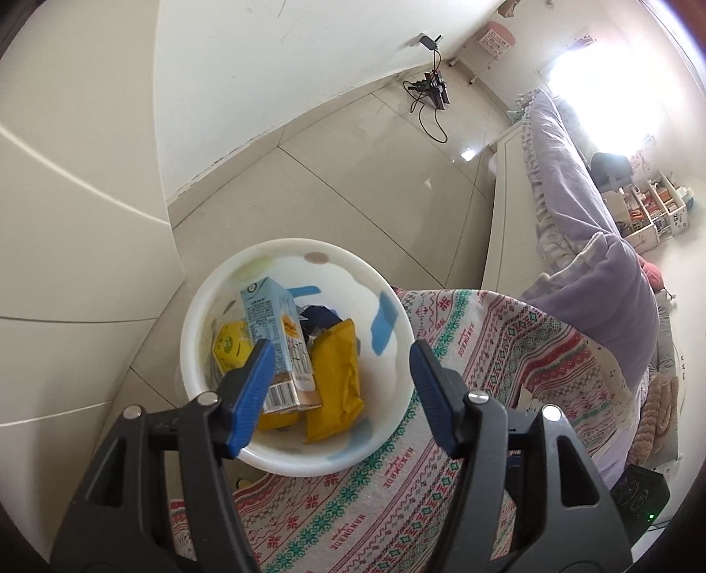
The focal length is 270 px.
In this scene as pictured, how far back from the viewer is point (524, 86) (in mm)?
1618

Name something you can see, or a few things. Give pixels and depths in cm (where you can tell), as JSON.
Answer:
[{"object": "yellow packet", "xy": [338, 375], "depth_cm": 22.4}, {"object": "light blue carton", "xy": [276, 335]}, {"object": "yellow-green wrapper", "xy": [230, 346], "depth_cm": 19.7}, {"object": "white waste bin", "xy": [194, 326], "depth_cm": 15.9}, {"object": "lilac bedspread", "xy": [574, 184]}]

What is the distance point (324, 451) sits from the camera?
6.65 inches

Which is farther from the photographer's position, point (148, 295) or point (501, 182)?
point (501, 182)

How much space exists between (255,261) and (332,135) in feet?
2.069

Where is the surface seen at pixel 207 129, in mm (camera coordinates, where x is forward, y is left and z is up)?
(323, 200, 220)

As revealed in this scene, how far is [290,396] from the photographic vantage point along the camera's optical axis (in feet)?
0.583

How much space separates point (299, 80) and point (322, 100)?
202mm

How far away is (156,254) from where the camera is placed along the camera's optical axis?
9.99 inches

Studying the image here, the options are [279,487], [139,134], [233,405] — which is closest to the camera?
[233,405]

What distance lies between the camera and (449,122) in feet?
3.621

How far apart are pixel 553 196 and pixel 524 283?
0.216 metres

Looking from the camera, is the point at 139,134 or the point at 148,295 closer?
the point at 139,134

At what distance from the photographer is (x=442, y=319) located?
270 mm

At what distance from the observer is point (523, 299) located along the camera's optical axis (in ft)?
1.133

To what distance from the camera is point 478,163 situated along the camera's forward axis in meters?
1.077

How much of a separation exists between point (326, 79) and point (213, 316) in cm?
59.9

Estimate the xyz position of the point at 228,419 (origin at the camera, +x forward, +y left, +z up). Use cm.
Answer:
(6.5, 3.3, -4.1)
